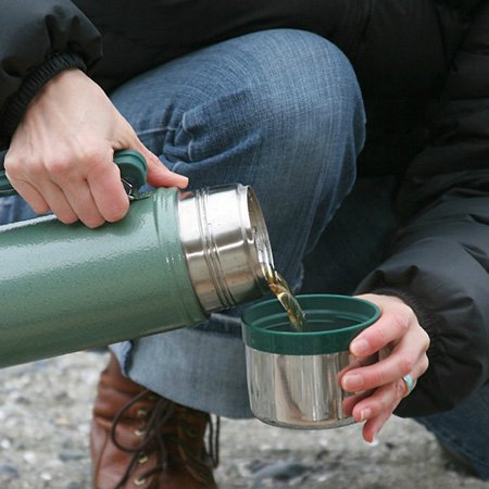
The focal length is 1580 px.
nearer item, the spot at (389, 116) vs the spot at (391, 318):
spot at (391, 318)
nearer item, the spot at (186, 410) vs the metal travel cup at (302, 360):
metal travel cup at (302, 360)
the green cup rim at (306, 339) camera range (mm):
1087
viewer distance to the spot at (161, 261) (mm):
1105
